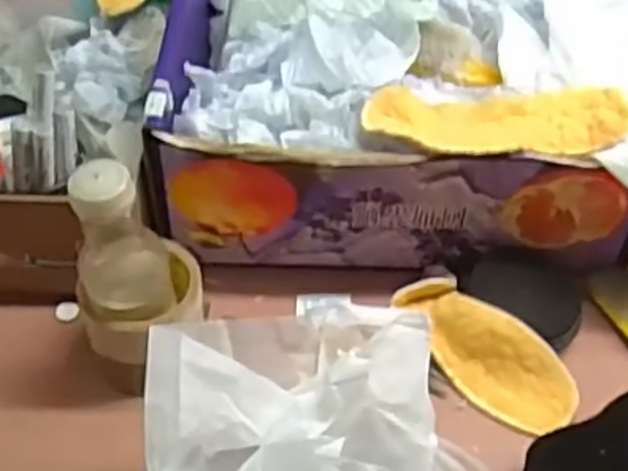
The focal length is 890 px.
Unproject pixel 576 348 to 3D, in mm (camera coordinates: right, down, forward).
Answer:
(207, 89, 694)

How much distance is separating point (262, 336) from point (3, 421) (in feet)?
0.644

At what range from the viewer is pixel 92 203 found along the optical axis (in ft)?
1.865

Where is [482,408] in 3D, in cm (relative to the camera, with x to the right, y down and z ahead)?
(12.9, 13.2, 67.2)

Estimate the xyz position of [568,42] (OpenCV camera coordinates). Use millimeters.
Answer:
(203, -154, 701)

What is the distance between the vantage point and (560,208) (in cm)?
69.5

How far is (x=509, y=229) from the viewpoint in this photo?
28.24 inches

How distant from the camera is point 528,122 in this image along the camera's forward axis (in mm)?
669

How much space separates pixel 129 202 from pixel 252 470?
0.192 meters

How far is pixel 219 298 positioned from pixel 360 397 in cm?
25.7

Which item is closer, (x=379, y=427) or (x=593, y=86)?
(x=379, y=427)

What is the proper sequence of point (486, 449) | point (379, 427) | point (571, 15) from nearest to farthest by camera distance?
point (379, 427) < point (486, 449) < point (571, 15)

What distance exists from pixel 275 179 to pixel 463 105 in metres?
0.160

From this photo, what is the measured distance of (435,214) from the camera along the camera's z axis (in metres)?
0.704

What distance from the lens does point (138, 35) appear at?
0.854 m

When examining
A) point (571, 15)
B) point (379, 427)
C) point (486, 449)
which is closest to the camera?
point (379, 427)

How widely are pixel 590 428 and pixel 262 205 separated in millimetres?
297

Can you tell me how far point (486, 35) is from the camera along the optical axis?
76.4 cm

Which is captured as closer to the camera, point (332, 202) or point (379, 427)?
point (379, 427)

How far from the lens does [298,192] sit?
691mm

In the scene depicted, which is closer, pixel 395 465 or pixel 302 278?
pixel 395 465

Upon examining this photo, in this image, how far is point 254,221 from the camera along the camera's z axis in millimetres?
721

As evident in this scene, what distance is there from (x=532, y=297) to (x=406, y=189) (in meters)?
0.134
